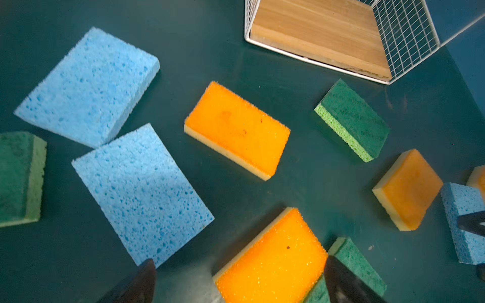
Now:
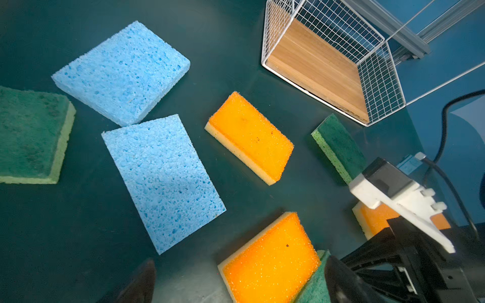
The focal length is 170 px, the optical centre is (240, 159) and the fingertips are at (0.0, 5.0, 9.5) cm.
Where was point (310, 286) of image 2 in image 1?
[318, 288]
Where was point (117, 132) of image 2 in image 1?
[87, 157]
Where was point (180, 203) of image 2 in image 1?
[162, 220]
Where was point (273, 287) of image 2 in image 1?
[275, 295]
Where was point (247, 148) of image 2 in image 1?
[233, 145]
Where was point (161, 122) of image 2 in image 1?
[132, 136]
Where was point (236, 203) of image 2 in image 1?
[229, 207]
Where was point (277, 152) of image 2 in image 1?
[270, 142]
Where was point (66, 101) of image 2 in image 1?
[29, 137]
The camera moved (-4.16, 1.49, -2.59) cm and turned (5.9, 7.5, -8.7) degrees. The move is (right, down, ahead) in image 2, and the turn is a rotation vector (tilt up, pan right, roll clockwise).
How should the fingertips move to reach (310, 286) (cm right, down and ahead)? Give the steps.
Same point in image 1: (318, 288)
Lens distortion: small
Corrected for the turn = (318, 288) rotated by (-5.9, -7.5, 8.7) degrees = (276, 321)
Parallax in y = 321 - 286 = 35 px
Pixels from centre = 321 - 159 = 162 px
Depth = (focal length · move down - pixels from centre · move ahead) / parallax = (170 · 1.49 - 162 · (-2.59)) / 35 = (253.3 - (-419.58)) / 35 = 672.88 / 35 = 19.2 cm
Right of the camera ≈ 7.9 cm
Down from the camera ≈ 13.5 cm
Offset = (right, down, depth) - fingertips = (7.9, 13.5, 19.2) - (0.0, 5.0, 9.5) = (7.9, 8.5, 9.7) cm
Would closing now pinch that exact spot? no
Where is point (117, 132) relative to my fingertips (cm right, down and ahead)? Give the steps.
Same point in image 1: (87, 157)
Lens distortion: small
Corrected for the turn = (87, 157) rotated by (-5.9, -7.5, 8.7) degrees = (43, 147)
Parallax in x = 43 - 117 = -74 px
Pixels from centre = 43 - 240 = -197 px
Depth = (focal length · move right - pixels from centre · move ahead) / parallax = (170 · (-4.16) - (-197) · (-2.59)) / (-74) = (-707.2 - 510.23) / (-74) = -1217.43 / (-74) = 16.5 cm
Right of the camera = (x - centre x) · depth / focal length = (117 - 240) · 16.5 / 170 = -11.9 cm
Down from the camera = (y - centre y) · depth / focal length = (132 - 159) · 16.5 / 170 = -2.6 cm
Offset = (right, down, depth) - fingertips = (-11.9, -2.6, 16.5) - (0.0, 5.0, 9.5) = (-11.9, -7.6, 7.0) cm
Would closing now pinch that exact spot? no
